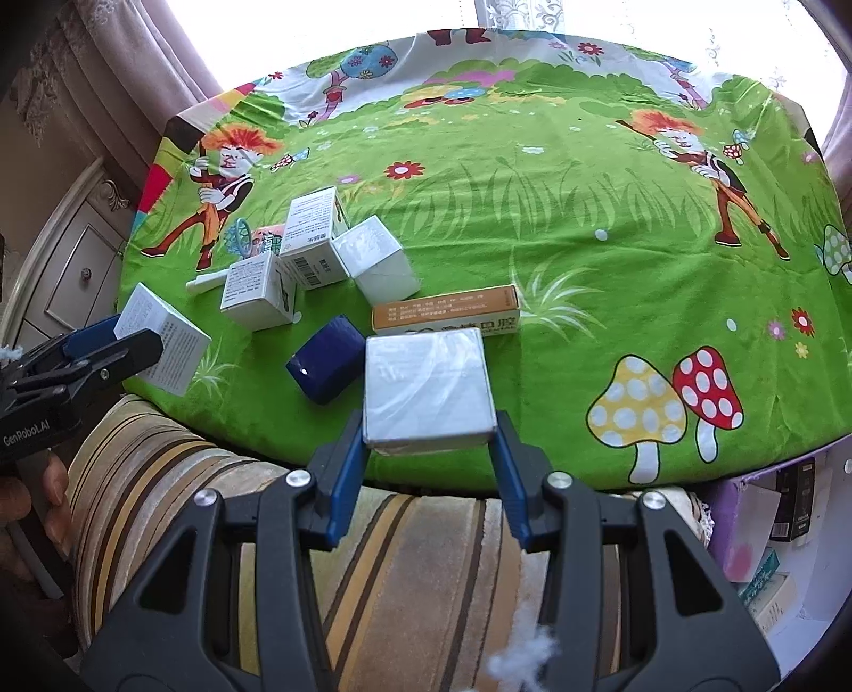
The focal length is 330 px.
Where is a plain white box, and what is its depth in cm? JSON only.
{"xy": [427, 390], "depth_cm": 10.8}
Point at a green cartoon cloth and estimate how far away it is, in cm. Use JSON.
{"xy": [655, 203], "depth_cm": 21.8}
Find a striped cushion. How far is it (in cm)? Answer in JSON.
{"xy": [427, 587], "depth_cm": 9.2}
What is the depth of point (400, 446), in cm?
10.4
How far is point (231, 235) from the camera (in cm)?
22.3
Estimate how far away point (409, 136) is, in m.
0.324
